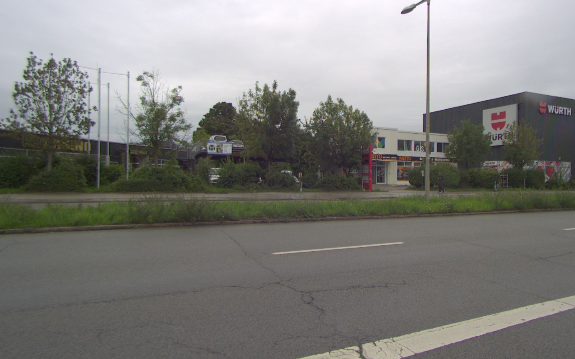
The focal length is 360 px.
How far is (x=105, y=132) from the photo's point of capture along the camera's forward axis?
29305mm

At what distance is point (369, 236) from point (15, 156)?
80.5 ft

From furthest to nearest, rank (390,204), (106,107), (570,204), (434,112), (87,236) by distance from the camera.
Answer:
1. (434,112)
2. (106,107)
3. (570,204)
4. (390,204)
5. (87,236)

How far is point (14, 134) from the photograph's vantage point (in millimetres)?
24902

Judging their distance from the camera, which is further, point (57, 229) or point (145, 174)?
point (145, 174)

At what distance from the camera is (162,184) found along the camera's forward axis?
25873mm

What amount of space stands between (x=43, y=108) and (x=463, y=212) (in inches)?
1081

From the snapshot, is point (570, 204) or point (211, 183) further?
point (211, 183)

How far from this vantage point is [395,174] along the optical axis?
5262 centimetres

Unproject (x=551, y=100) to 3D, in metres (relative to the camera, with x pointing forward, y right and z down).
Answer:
(49.05, 37.27, -10.75)

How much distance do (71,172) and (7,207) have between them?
1625cm

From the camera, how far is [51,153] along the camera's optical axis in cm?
2613

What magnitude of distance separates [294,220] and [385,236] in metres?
2.96

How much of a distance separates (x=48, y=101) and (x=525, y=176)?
4721 centimetres

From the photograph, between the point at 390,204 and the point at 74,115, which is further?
the point at 74,115

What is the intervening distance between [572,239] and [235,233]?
8.35m

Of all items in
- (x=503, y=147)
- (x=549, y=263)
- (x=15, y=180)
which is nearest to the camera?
(x=549, y=263)

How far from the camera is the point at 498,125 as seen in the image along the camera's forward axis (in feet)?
162

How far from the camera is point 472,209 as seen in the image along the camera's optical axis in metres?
13.5

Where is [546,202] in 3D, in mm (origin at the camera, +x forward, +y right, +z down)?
(15226, 11303, 986)

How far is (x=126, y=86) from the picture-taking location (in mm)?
25402

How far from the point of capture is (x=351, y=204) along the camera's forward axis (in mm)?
12097

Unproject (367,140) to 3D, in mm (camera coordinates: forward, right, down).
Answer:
(32029, 7183, -3390)
